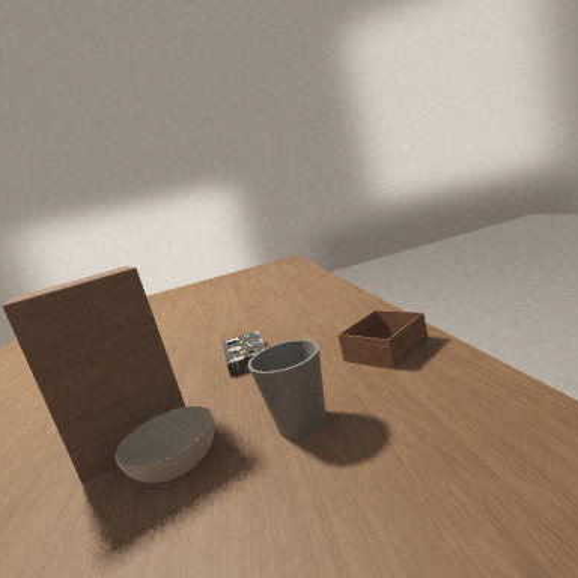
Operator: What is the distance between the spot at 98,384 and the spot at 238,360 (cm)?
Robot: 21.1
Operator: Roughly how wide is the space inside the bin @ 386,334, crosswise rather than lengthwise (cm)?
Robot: 8.0
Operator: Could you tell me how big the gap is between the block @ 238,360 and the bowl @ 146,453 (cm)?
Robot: 13.6
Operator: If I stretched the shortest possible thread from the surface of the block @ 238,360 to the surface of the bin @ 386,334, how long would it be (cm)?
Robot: 12.3
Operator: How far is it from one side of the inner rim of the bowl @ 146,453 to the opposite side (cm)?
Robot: 9.8
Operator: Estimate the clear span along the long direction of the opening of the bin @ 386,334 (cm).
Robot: 9.0
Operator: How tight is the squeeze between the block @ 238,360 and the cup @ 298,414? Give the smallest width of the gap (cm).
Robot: 16.0
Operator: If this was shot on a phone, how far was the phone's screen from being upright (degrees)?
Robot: 12
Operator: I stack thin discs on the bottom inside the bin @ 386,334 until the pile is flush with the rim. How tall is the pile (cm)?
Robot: 4.0
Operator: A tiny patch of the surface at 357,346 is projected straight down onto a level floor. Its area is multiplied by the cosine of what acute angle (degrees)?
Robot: 90
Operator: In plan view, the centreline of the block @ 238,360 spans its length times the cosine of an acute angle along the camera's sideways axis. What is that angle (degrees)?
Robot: 77
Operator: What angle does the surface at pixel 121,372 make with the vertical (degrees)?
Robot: 0
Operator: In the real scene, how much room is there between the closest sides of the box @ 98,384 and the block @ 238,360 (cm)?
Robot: 8.7
